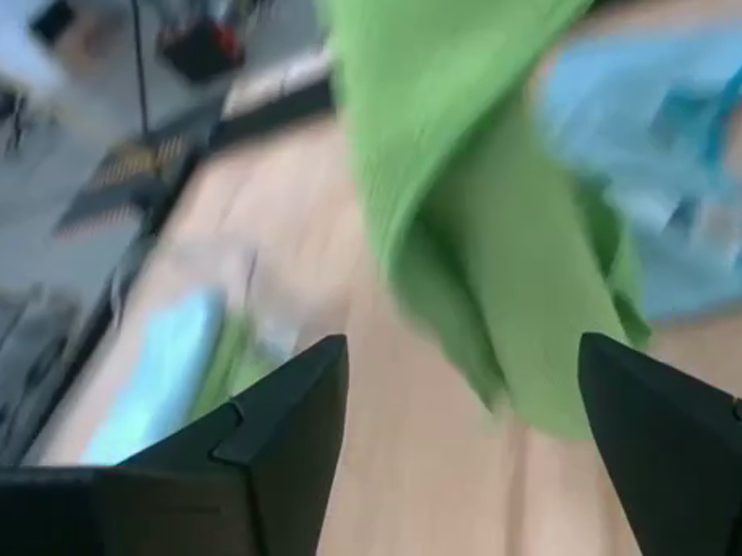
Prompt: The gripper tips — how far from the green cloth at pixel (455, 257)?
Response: 4.1 cm

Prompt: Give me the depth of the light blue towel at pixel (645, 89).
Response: 36.5 cm

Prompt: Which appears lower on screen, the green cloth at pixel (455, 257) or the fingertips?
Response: the fingertips

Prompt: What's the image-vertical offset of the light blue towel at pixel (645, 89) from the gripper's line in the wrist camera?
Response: up 5.0 cm

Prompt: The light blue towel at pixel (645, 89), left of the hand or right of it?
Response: right

